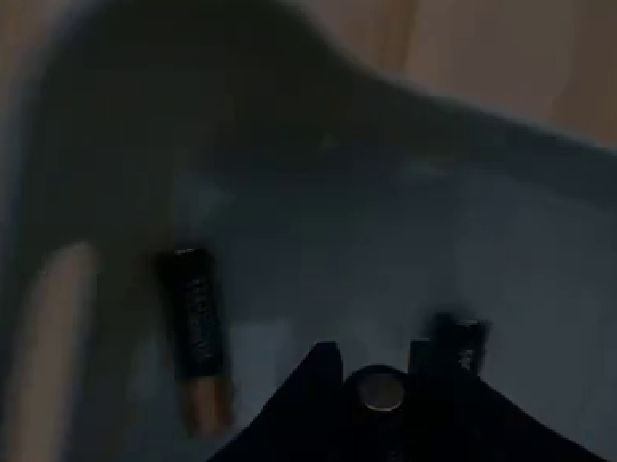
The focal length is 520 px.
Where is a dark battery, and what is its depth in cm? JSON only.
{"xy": [187, 274], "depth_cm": 13.9}
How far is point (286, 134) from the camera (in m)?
0.14
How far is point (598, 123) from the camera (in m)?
0.15
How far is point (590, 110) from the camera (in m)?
0.15
